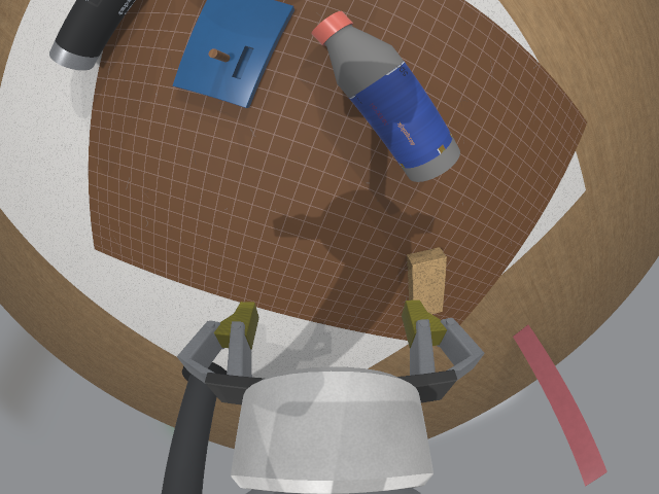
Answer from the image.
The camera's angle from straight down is 32 deg.
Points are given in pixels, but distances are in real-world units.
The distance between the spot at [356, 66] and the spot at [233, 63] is 10 centimetres.
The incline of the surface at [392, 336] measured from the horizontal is 2 deg.
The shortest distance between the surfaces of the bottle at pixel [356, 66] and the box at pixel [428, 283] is 10 centimetres.
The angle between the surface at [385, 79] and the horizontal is 1 deg.
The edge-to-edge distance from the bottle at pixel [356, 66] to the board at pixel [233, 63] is 3 centimetres.
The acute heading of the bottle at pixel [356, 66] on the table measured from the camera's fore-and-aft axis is 35 deg.
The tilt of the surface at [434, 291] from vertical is 90 deg.
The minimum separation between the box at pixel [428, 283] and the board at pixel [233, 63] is 23 centimetres.
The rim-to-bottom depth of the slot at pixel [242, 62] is 1 centimetre.
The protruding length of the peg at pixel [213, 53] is 3 centimetres.
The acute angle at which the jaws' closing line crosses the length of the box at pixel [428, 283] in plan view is 78 deg.
